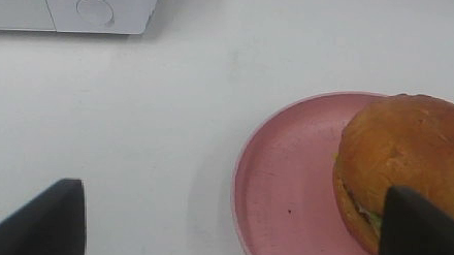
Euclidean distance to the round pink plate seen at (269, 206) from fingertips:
0.294 metres
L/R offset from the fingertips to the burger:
0.116 metres to the right
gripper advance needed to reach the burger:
0.180 metres
